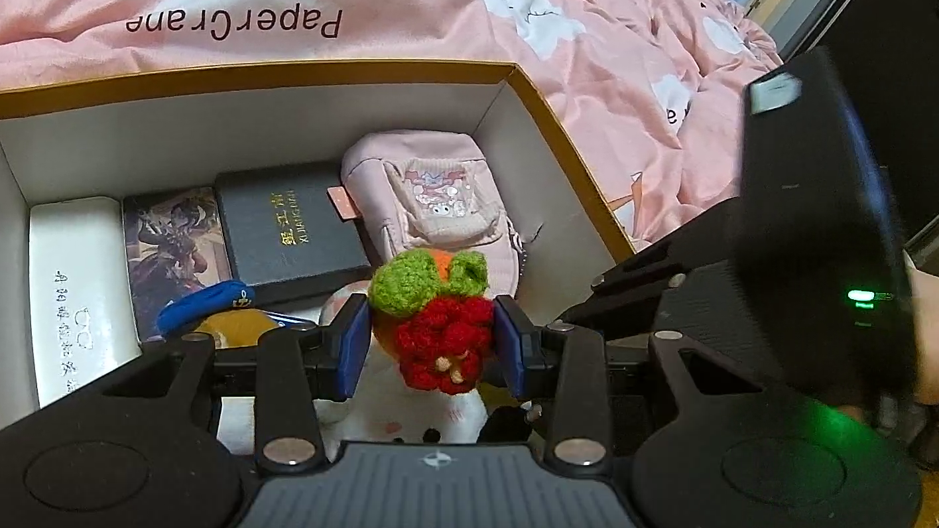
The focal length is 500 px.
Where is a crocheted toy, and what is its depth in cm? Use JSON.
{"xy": [432, 322], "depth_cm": 13.7}
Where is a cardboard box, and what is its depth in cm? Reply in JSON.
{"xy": [119, 136], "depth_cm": 20.6}
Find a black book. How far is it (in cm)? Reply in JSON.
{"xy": [288, 241], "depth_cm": 25.7}
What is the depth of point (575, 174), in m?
0.27
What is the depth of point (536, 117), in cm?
28.6
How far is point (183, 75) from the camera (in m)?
0.20
